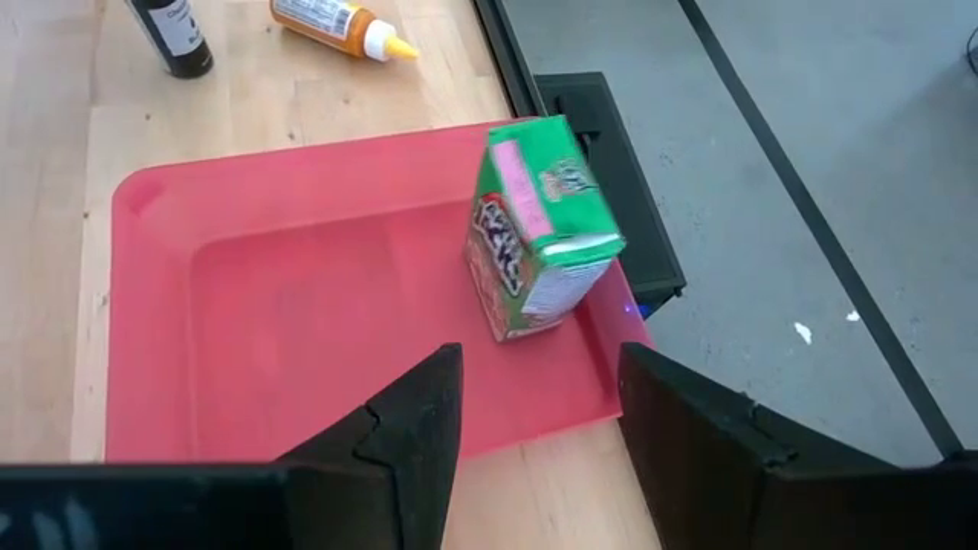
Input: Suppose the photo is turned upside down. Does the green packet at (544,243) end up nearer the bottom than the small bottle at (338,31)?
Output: no
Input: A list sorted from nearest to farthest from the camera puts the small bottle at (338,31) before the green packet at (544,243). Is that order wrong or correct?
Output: wrong
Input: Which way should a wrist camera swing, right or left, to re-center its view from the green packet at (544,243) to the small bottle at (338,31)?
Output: left
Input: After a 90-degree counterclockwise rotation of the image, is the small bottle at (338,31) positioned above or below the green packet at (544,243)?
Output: below
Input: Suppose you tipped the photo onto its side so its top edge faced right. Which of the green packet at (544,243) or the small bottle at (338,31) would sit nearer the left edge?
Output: the green packet
